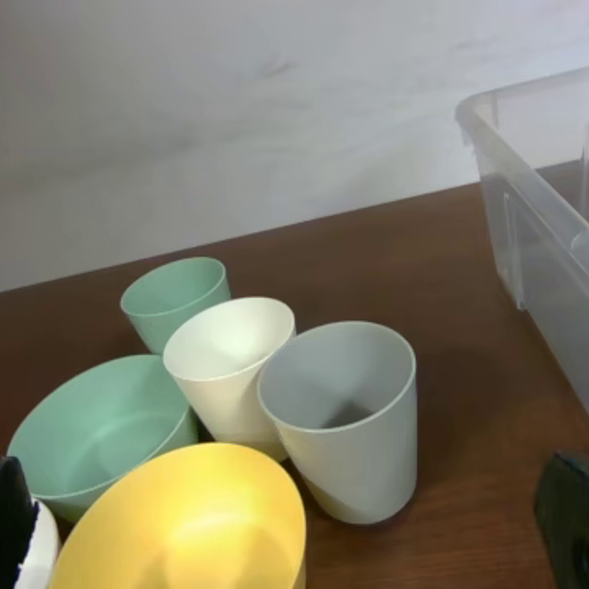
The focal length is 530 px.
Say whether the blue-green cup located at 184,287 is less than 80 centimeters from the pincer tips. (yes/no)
yes
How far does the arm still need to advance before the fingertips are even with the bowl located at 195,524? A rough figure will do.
13 centimeters
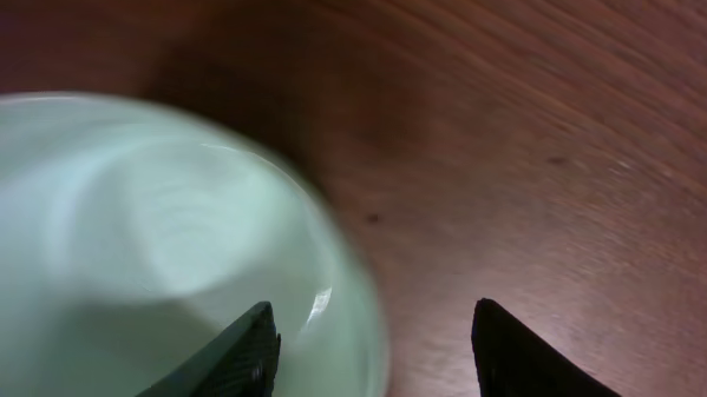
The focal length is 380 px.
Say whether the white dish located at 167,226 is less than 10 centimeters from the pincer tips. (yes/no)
yes
